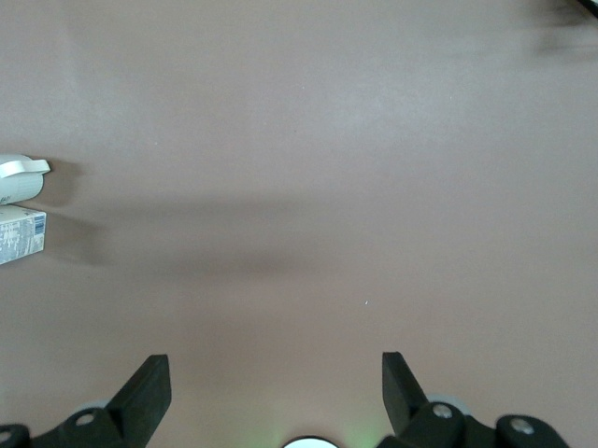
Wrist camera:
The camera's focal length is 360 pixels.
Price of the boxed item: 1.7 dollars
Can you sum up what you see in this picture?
I see a mostly bare greyish-beige surface with a pale mug and a printed box partly in view at the left edge, and two black gripper fingers at the bottom.
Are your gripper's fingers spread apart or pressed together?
Spread apart
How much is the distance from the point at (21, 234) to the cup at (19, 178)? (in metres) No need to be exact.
0.09
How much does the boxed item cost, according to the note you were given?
1.7 dollars
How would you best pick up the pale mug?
Gently, by its handle
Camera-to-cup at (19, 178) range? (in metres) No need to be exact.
0.56
